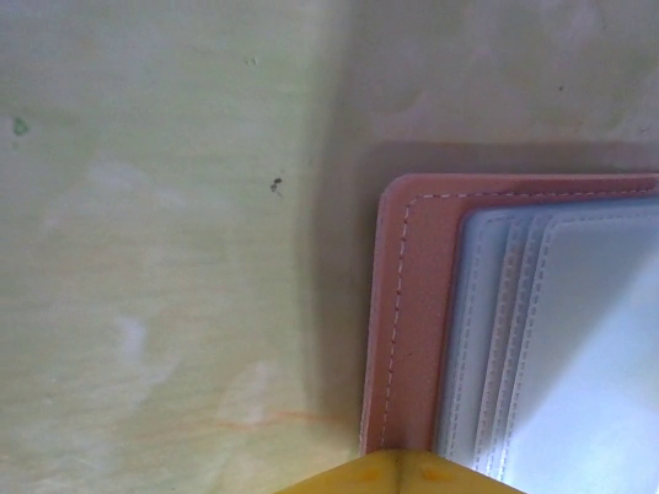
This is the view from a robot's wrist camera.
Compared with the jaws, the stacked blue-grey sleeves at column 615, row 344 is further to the right in the image.
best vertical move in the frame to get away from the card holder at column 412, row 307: down
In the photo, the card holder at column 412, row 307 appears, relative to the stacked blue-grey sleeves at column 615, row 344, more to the left.
